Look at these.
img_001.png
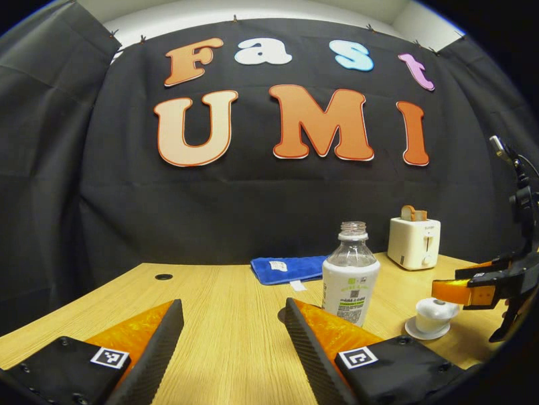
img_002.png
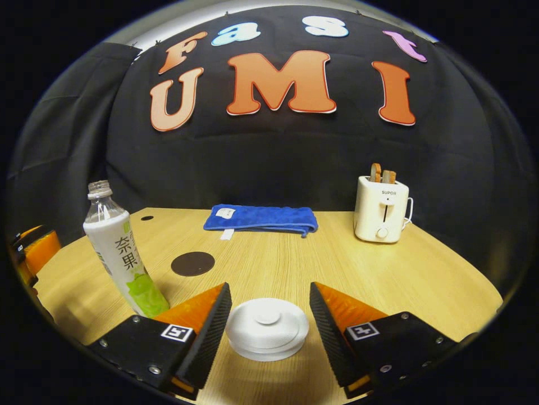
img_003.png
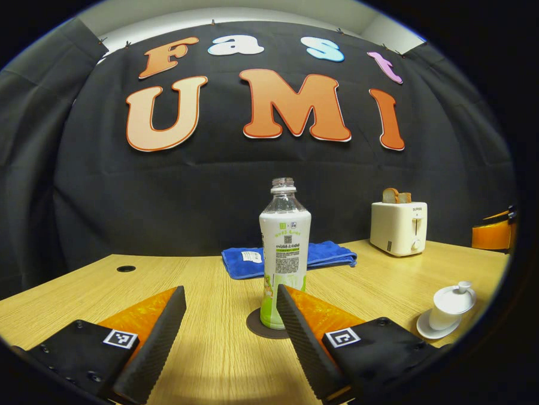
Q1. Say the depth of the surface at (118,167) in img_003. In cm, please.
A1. 51.3 centimeters

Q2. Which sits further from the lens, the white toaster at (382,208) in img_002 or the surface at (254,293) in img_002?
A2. The white toaster at (382,208) in img_002

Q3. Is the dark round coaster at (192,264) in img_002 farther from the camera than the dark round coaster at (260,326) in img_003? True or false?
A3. True

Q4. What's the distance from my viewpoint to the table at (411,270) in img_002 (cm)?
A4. 26.5 centimeters

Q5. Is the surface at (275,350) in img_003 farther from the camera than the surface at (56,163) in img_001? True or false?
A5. False

